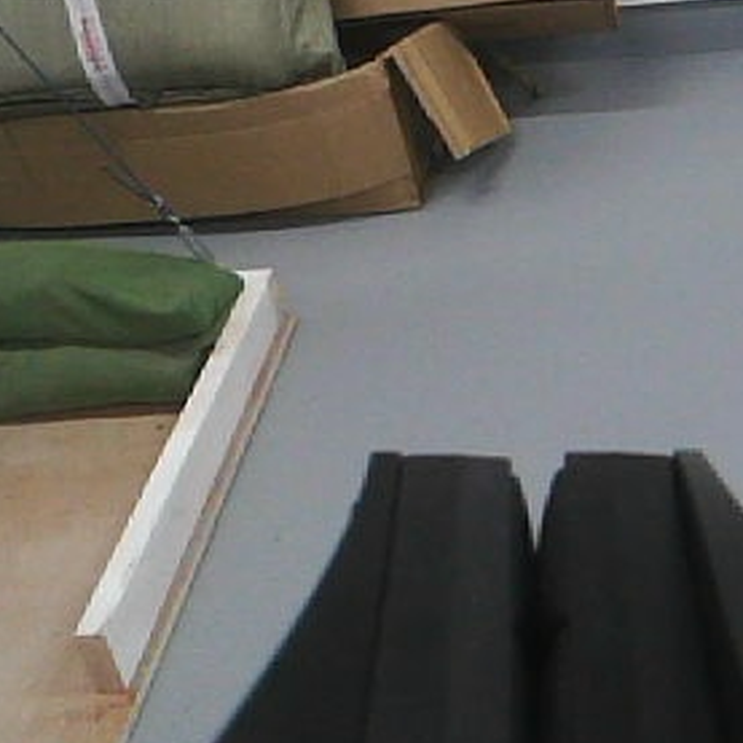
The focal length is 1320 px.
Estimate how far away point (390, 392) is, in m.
1.689
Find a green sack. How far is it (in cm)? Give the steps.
Location: (4, 293)
Edges: (39, 244), (42, 343)
Apparent size = √((42 − 39)² + (343 − 244)²) = 99 px
True size ≈ 12.7 cm
Depth = focal length × true size ÷ apparent size = 1320 × 12.7 ÷ 99 = 169.3 cm
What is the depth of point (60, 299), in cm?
163.7
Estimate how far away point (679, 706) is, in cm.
9.8
